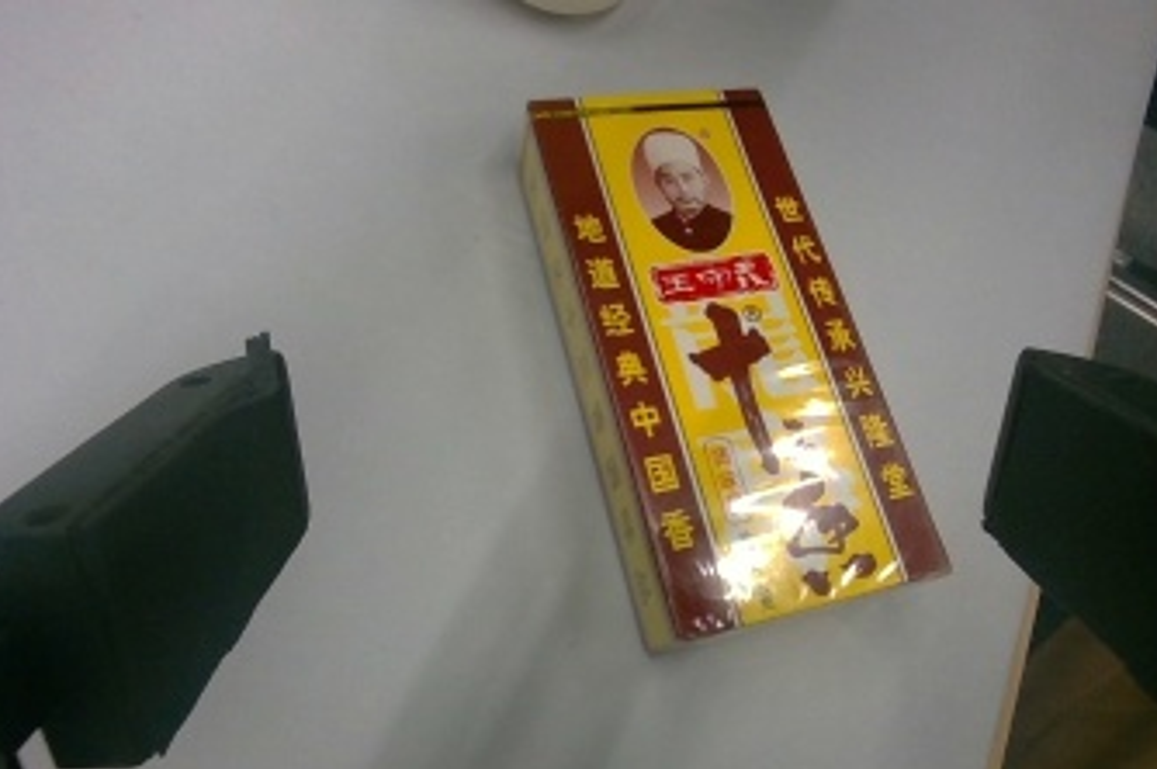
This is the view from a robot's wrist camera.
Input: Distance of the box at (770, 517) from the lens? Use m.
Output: about 0.141 metres
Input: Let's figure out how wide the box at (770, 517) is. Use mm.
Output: about 61 millimetres
